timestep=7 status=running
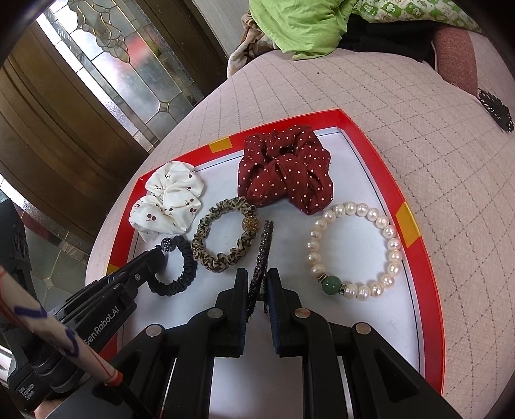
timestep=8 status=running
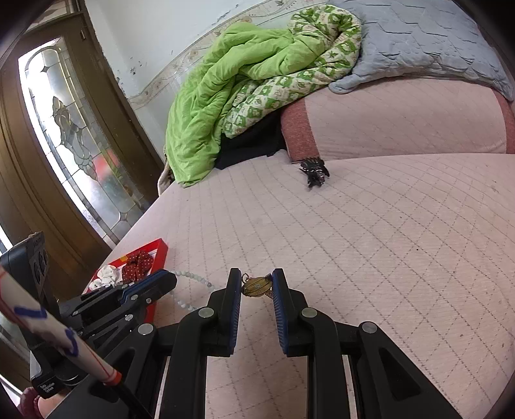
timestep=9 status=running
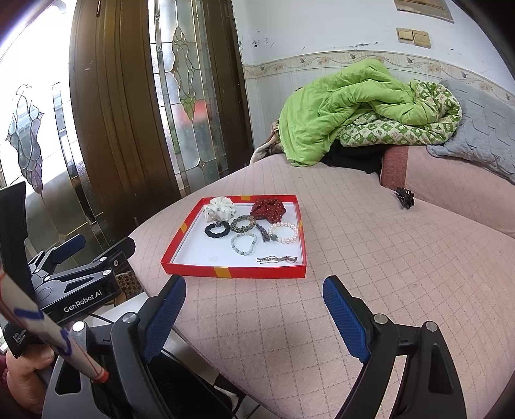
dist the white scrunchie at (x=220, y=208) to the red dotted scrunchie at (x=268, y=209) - 12 centimetres
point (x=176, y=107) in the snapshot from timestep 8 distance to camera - 68 centimetres
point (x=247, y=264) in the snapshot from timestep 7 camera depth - 14 centimetres
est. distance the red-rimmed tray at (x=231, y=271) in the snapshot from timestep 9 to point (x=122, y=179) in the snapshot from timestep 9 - 77 centimetres
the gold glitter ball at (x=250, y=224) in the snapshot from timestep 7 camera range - 15 centimetres
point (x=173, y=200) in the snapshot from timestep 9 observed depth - 100 centimetres
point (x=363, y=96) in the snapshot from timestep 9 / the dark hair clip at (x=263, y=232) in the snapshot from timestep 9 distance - 66 centimetres
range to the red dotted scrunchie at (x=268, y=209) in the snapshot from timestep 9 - 46 centimetres
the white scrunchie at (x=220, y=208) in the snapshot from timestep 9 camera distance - 48 centimetres
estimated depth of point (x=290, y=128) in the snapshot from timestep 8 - 52 centimetres
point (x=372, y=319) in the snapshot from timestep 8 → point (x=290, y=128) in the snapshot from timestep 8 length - 50 centimetres
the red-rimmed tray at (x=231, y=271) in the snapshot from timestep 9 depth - 32 centimetres
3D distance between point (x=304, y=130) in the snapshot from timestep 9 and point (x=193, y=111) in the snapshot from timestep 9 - 61 centimetres
